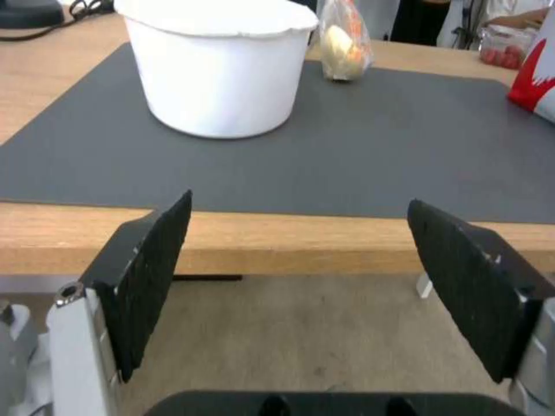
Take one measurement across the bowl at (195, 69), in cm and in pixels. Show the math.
Actual span ≈ 17.8 cm
Edges: (137, 69), (301, 69)
Span in the image = 301 − 137 = 164 px
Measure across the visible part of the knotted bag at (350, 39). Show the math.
Actual span ≈ 8.7 cm
Edges: (319, 42), (369, 38)
Span in the image = √((369 − 319)² + (42 − 38)²) = 50 px
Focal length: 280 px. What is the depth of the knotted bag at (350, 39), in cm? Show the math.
Distance from the camera = focal length × actual span ÷ span in the image = 280 × 8.7 ÷ 50 = 48.7 cm
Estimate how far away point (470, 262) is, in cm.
8.9
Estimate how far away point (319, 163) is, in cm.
30.7
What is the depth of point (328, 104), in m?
0.419
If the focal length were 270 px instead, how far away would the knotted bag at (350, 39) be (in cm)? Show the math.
Distance from the camera = focal length × actual span ÷ span in the image = 270 × 8.7 ÷ 50 = 47.0 cm
